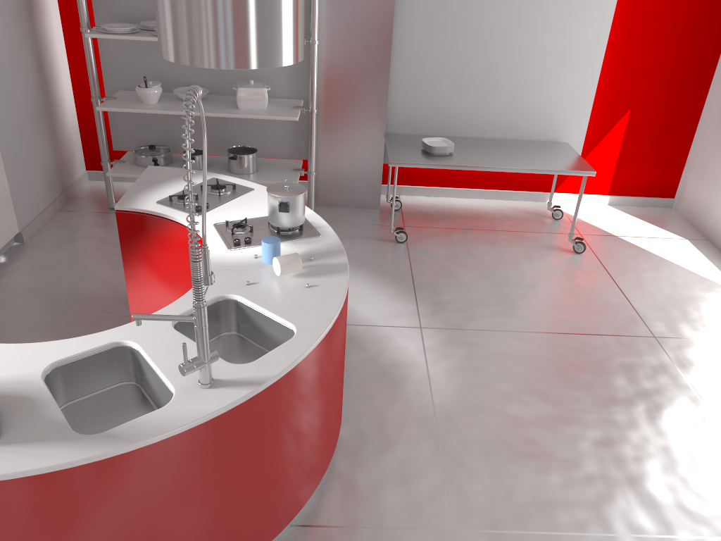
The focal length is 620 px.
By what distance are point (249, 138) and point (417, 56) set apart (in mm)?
1545

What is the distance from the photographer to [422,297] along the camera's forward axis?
425cm

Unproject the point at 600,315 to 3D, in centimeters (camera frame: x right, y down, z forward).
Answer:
(160, 30, 418)

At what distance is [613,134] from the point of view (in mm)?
5597

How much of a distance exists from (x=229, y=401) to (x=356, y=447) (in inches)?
47.6

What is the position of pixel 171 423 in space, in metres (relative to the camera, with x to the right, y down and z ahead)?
(-0.56, 0.45, 1.85)

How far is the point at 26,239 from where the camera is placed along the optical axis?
465cm

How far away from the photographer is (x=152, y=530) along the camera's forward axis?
1.95 metres

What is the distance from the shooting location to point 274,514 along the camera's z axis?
237 centimetres

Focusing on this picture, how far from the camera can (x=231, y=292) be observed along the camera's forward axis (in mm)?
2509

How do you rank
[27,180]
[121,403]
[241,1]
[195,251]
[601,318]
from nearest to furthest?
1. [195,251]
2. [121,403]
3. [241,1]
4. [601,318]
5. [27,180]

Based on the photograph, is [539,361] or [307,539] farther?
[539,361]

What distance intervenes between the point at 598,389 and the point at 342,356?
1.64 m

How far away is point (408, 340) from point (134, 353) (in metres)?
1.94

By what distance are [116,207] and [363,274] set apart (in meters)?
1.86

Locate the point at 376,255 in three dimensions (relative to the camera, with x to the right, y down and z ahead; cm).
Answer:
(12, -12, 476)

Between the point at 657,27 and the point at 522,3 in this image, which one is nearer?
the point at 522,3

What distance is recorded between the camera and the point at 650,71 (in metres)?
5.33

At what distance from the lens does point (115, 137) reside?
5.26 meters

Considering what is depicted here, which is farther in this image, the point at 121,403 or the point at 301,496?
the point at 301,496

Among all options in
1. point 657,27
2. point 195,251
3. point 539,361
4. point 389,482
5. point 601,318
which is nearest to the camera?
point 195,251

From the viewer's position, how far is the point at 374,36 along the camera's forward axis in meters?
4.82

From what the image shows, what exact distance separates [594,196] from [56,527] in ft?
17.4
